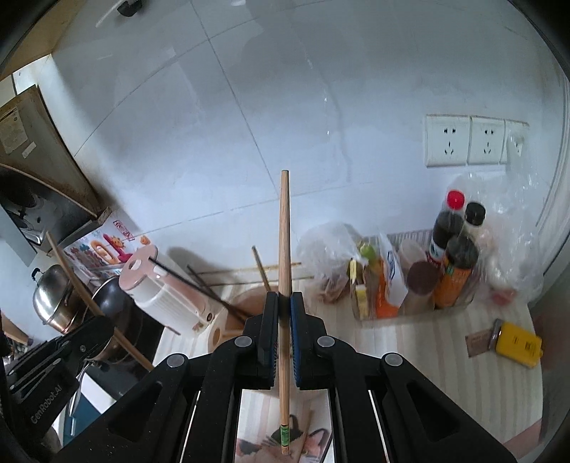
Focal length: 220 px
depth to the table seen at (428, 342) - 33.9 cm
the point at (379, 351) or the point at (441, 156) in front - the point at (441, 156)
Distance (the table seen at (428, 342), the point at (379, 351)) - 10.7 cm
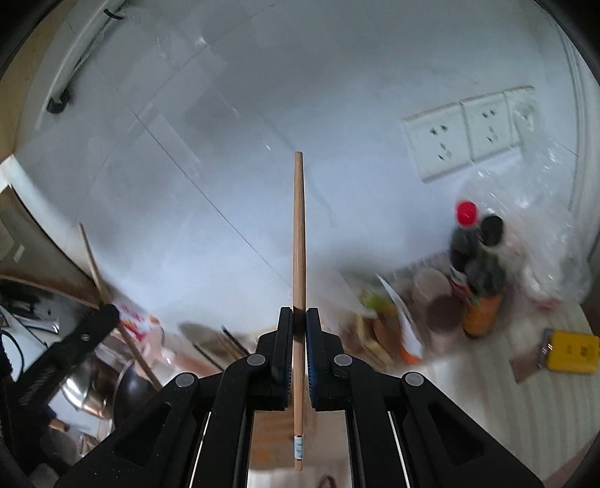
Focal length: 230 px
depth to the point at (195, 268) - 41.3 cm
the point at (379, 181) or the point at (259, 231) in front - the point at (379, 181)
Distance (the point at (160, 366), the point at (379, 181)) - 51.2 cm
